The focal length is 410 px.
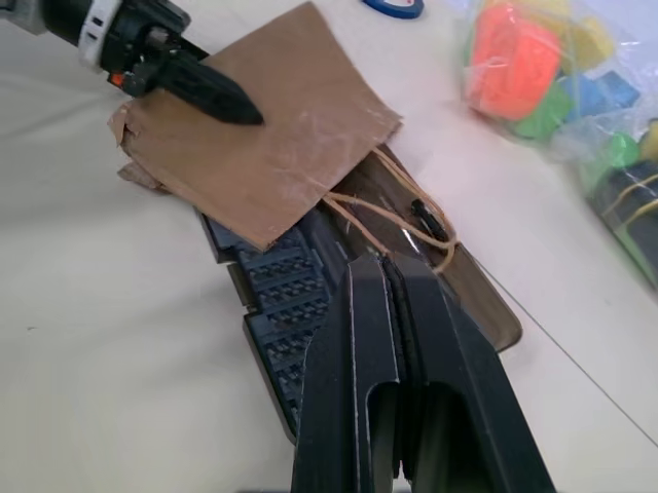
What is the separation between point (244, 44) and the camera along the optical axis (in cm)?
29.9

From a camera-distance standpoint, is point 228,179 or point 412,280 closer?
point 412,280

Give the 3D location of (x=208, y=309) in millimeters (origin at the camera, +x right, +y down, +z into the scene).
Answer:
(-68, 38, 241)

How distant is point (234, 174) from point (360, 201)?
8.6 cm

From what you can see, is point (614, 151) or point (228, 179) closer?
point (228, 179)

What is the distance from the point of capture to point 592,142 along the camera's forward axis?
1.221ft

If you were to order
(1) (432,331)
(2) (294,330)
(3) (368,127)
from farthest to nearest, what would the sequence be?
(3) (368,127) > (2) (294,330) > (1) (432,331)

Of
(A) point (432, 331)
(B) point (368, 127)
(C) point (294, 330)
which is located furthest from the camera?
(B) point (368, 127)

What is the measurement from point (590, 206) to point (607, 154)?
2.03 inches

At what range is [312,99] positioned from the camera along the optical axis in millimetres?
301

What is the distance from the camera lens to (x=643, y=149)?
14.00 inches

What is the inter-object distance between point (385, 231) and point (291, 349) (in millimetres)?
104

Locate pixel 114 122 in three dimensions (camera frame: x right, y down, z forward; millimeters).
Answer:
(-137, -81, 264)

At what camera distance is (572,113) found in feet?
1.26

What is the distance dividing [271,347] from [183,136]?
0.502ft

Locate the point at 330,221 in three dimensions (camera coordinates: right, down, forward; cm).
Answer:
(0.5, -1.6, 26.6)

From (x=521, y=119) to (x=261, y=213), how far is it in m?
0.28

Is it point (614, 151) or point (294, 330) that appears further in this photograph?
point (614, 151)

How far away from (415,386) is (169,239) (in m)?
0.23

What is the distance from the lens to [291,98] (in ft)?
0.97

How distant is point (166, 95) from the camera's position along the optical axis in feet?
0.89

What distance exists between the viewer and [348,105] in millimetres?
307

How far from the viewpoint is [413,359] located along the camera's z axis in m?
0.06
